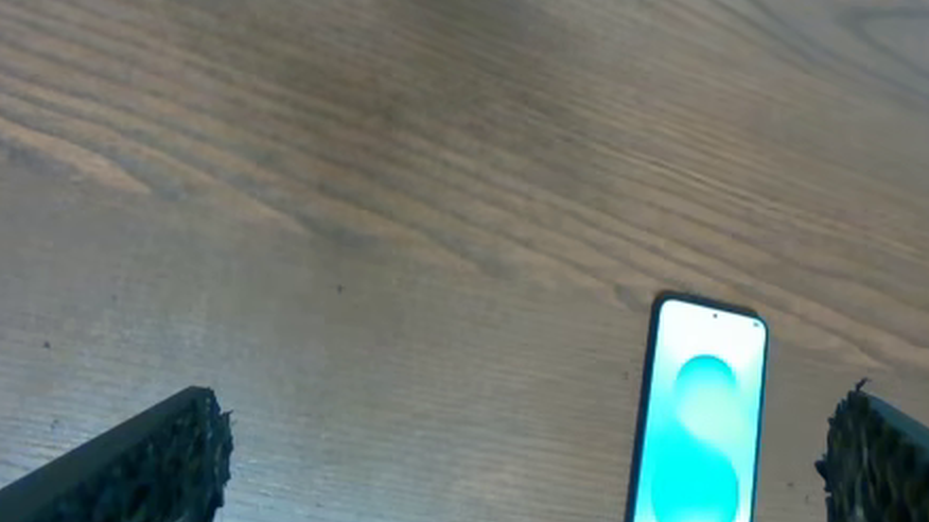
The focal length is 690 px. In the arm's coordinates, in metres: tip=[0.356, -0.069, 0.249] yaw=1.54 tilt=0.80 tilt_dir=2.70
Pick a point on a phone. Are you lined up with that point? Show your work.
Phone: at (700, 414)
Where the gripper would land, going straight down: (324, 386)
Offset right in the picture ~ 0.204 m
Offset up in the picture ~ -0.015 m
Picture right, in the arm's axes = (cos(yaw), sin(yaw)) = (cos(1.54), sin(1.54)) = (0.031, 1.000)
Picture up, in the arm's axes = (-sin(yaw), cos(yaw)) = (-1.000, 0.031)
Move = offset right * picture right + offset up * picture up = 0.204 * (0.031, 1.000) + (-0.015) * (-1.000, 0.031) = (0.021, 0.204) m
Goal = tip + move = (0.356, -0.069) + (0.021, 0.204) = (0.377, 0.135) m
Length of the move = sqrt(0.021**2 + 0.204**2) = 0.205 m
Lined up (within 0.02 m)? 0.205 >= 0.02, so no
